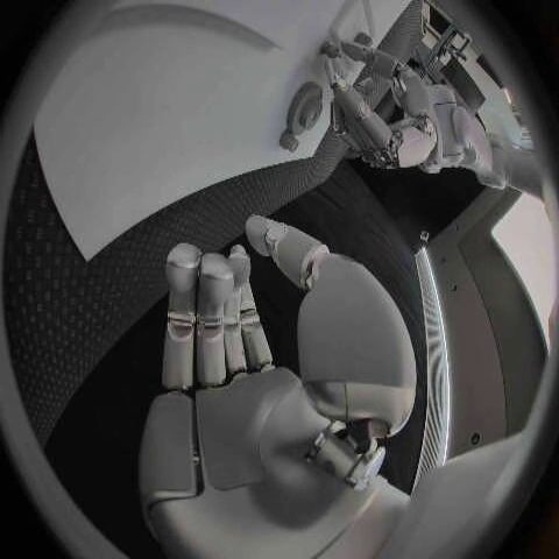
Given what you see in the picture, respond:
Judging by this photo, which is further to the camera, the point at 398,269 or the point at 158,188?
the point at 398,269

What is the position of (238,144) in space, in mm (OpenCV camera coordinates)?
(-39, -107, 135)

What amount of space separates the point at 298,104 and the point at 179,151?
0.446 feet

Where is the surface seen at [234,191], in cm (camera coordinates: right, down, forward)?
(-5.8, -9.4, 19.8)

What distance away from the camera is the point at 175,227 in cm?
14.7

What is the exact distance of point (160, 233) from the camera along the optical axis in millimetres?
132

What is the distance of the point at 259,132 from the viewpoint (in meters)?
0.142

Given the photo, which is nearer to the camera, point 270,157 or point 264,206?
point 270,157

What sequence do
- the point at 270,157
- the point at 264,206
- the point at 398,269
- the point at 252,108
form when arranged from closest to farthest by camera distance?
the point at 252,108 < the point at 270,157 < the point at 264,206 < the point at 398,269

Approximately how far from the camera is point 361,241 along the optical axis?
56.36 inches

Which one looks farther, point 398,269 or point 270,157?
point 398,269

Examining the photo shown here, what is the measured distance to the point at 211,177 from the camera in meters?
0.139

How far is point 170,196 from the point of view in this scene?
0.112 m

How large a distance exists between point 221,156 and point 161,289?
0.524 ft

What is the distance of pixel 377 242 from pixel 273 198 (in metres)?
1.657

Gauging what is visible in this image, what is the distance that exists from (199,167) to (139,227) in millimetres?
70

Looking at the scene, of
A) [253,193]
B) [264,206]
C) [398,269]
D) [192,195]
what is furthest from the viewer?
[398,269]

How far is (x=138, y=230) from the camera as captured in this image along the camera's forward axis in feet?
0.344

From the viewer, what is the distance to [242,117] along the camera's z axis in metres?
0.112

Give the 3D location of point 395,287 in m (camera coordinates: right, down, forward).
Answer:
(1.206, 0.082, 1.332)

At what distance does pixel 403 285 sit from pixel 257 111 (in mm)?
1900

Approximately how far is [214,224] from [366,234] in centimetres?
169.2

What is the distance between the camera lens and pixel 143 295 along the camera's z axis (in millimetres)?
154
